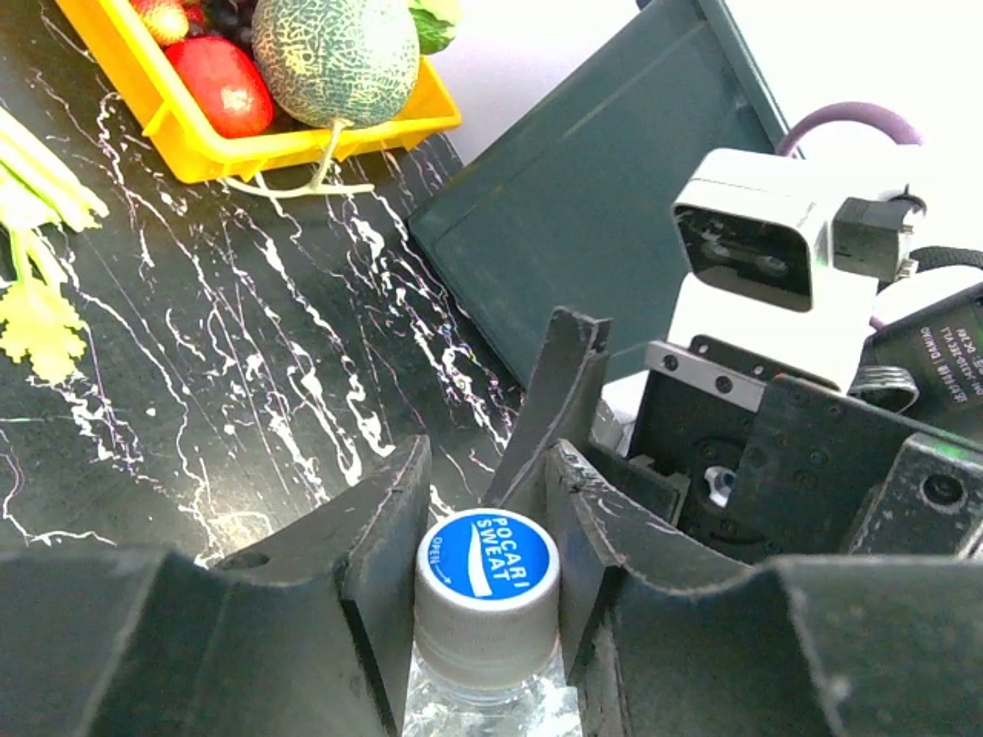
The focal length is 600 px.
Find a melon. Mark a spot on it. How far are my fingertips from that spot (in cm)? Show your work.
Where the fingertips would meet: pixel (485, 452), depth ≈ 14.9 cm
Melon: pixel (335, 60), depth ≈ 40.4 cm
Ahead = object depth − fingertip depth = 40.4 − 14.9 = 25.5 cm
Right of the fingertips ≈ -10.6 cm
Down from the fingertips ≈ -23.3 cm
Straight-line distance = √(ahead² + right² + down²) = √(25.5² + (-10.6)² + (-23.3)²) = 36.1 cm
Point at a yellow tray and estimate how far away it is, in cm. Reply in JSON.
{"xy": [111, 29], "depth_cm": 39.1}
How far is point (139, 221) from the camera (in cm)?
39.7
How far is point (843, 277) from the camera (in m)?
0.170
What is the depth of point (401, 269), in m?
0.597
